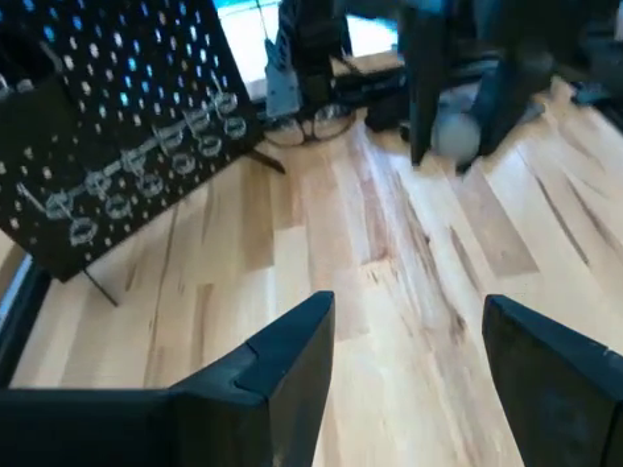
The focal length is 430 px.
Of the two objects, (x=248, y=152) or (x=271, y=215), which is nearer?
(x=271, y=215)

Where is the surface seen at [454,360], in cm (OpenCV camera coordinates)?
(12.4, 11.0, 35.7)

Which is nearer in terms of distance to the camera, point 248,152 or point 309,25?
point 309,25

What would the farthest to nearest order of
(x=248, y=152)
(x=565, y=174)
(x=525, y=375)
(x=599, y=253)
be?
(x=248, y=152) → (x=565, y=174) → (x=599, y=253) → (x=525, y=375)

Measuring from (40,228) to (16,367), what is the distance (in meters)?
0.145

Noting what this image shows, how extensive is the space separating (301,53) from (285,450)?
0.622 meters

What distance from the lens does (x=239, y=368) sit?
6.9cm

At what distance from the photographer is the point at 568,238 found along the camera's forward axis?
0.412 metres

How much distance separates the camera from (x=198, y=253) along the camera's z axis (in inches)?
20.52

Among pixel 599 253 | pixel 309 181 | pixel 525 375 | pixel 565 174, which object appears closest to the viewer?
pixel 525 375

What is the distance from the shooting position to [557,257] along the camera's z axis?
400mm

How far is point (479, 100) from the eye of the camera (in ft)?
0.930

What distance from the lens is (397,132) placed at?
23.59 inches

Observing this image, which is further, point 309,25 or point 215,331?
point 309,25

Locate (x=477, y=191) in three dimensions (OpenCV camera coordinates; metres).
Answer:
(0.196, -0.049, 0.487)

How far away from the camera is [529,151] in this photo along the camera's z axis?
1.683 feet

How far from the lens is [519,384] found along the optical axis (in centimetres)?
7.9

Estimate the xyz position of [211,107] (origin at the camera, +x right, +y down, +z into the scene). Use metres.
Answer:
(-0.118, -0.151, 0.530)

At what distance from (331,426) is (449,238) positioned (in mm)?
227

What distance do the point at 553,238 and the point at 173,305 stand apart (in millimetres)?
408

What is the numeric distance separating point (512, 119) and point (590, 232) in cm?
22.7

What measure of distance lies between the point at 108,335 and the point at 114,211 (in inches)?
5.35

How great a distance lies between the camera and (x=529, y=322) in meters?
0.080
